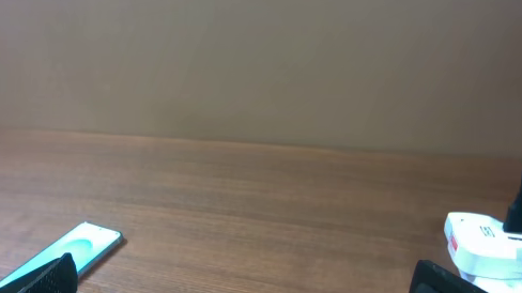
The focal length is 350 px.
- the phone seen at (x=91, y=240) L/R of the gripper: left
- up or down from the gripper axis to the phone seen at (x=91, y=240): down
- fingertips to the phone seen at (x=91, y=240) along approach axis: 24.7cm
